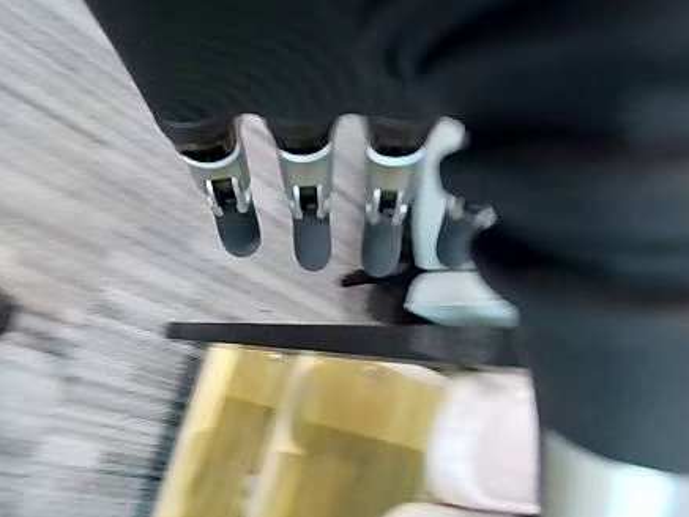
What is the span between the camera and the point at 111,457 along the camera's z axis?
1.989 ft

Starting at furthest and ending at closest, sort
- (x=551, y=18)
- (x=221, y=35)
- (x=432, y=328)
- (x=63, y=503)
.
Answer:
(x=63, y=503) → (x=432, y=328) → (x=221, y=35) → (x=551, y=18)

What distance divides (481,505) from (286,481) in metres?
0.21

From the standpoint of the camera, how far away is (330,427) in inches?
18.12

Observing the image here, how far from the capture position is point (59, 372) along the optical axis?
585 mm

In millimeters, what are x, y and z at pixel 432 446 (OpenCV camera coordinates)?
(53, 115, 284)

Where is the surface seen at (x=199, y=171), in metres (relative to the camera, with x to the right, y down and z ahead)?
(-0.040, -0.023, 0.146)

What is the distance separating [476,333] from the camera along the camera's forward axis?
28.8 cm

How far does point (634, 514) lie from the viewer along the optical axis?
0.184 feet

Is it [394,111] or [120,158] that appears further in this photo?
[120,158]

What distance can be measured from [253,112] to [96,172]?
24.08 inches

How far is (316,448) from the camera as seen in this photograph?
0.45 metres

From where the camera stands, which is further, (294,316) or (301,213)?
(294,316)

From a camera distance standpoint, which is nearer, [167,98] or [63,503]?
[167,98]

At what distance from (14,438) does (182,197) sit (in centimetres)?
34.4

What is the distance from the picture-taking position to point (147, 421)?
2.090 feet

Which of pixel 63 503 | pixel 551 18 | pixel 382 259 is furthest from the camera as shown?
pixel 63 503

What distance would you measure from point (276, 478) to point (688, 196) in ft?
1.47

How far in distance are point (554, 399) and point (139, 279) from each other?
0.65 metres

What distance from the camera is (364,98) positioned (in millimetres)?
80

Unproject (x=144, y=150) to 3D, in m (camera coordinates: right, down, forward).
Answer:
(-0.249, -0.131, 0.669)

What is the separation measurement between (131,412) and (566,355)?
2.194ft

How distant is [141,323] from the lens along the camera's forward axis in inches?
25.37
